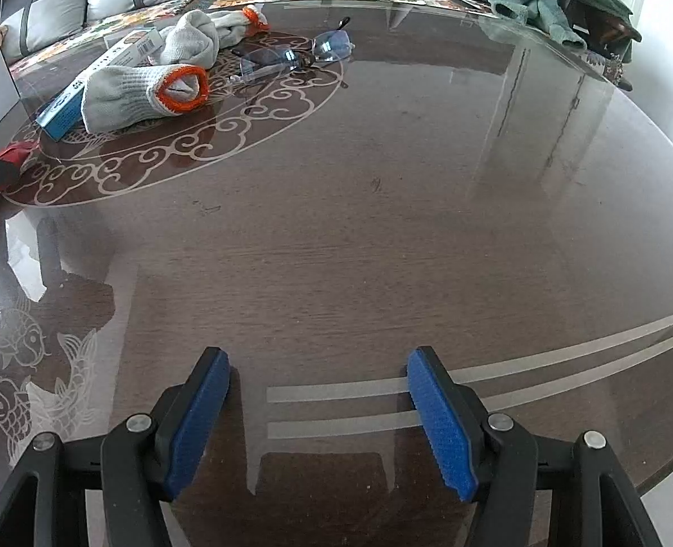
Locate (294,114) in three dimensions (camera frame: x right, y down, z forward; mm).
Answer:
(-28, -111, 224)

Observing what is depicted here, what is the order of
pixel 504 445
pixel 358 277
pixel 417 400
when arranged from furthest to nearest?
pixel 358 277
pixel 417 400
pixel 504 445

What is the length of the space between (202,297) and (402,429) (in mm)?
97

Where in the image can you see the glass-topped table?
(365, 216)

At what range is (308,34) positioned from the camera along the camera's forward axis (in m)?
0.339

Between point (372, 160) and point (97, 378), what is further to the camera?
point (372, 160)

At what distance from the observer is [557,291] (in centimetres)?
14.9

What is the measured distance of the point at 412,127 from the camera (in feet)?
0.723

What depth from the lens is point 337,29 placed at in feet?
1.093

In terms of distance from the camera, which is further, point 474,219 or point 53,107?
point 53,107

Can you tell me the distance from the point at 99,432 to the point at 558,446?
0.157 metres

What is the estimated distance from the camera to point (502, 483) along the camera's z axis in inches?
2.22

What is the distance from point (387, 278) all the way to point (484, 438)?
0.088m

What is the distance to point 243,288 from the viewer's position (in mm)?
145

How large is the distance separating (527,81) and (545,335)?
1.047 feet

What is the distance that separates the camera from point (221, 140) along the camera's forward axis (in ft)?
0.676

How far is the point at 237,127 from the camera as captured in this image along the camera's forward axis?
0.706ft

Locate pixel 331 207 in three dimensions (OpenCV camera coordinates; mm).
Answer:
(-2, -33, 173)
